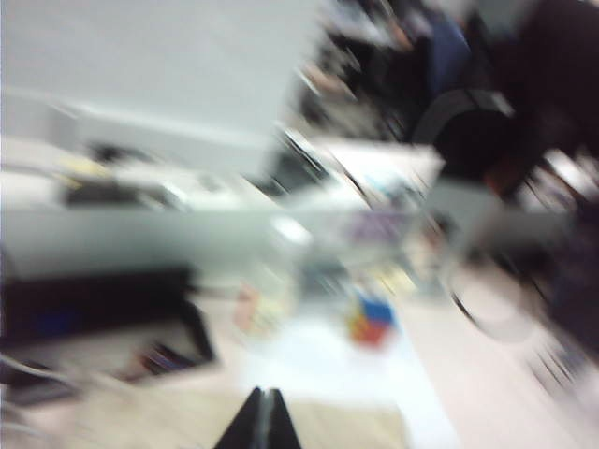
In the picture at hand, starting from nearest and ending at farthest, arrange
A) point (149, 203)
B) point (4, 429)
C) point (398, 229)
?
point (4, 429) < point (149, 203) < point (398, 229)

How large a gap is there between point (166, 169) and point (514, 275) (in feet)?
2.63

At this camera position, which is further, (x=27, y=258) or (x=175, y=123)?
(x=175, y=123)

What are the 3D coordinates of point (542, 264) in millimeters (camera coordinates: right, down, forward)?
(581, 96, 1056)

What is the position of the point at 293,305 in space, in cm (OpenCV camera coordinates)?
(-2.3, 13.2, 70.1)

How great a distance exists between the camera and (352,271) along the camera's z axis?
32.21 inches

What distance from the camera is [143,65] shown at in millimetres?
600

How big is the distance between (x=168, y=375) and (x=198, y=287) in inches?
6.39

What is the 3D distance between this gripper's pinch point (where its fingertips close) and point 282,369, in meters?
0.52

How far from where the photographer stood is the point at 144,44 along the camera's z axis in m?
0.58

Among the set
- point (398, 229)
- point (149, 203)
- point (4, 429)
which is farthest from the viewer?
point (398, 229)

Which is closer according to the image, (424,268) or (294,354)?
(294,354)

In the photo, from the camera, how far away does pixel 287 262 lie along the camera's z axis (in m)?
0.55

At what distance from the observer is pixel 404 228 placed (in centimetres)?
78.4

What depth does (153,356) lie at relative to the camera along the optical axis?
55.5cm

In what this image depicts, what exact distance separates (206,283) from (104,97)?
314 mm

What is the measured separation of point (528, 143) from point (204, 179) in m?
0.59

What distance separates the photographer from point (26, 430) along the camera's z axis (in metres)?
0.43

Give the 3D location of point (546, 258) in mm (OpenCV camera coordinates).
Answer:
(600, 83, 1075)

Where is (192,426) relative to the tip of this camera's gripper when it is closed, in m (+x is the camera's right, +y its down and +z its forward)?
(-0.118, 0.184, 0.377)

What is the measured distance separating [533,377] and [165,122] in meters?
0.74

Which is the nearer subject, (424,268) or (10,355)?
(10,355)

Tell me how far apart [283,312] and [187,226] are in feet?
0.59

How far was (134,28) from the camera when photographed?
1.877 ft

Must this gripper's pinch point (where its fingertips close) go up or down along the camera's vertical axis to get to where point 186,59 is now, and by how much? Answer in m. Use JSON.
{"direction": "up", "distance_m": 0.275}

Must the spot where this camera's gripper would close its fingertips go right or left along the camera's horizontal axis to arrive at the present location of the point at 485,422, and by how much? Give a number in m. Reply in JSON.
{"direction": "right", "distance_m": 0.265}

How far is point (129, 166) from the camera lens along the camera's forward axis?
2.172 ft
